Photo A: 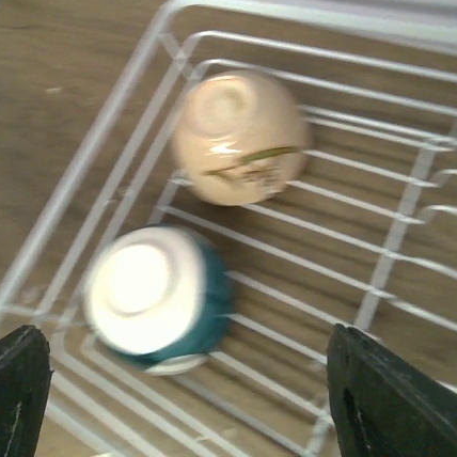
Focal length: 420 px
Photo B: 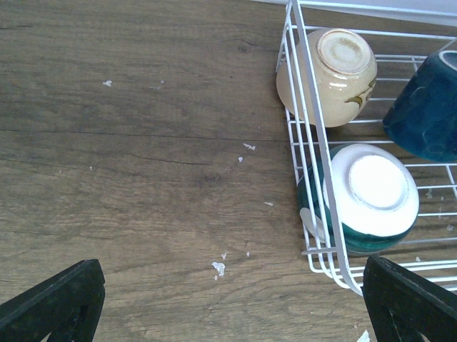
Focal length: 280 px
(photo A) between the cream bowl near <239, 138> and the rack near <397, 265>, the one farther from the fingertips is the rack.
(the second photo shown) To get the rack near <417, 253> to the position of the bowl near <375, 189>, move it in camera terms 9 cm left, 8 cm up and 7 cm back.
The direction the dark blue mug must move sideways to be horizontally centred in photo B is left.
